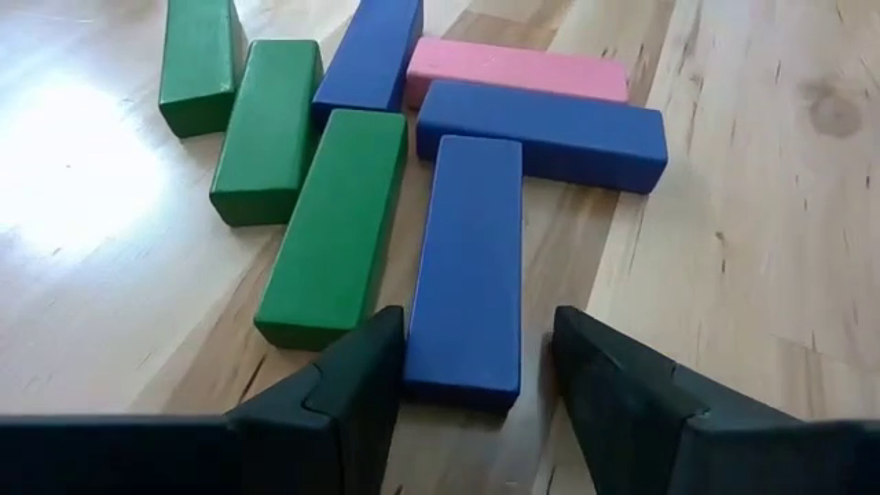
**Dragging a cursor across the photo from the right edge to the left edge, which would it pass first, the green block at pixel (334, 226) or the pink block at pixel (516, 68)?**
the pink block

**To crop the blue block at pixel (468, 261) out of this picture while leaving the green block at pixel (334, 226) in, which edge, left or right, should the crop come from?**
right

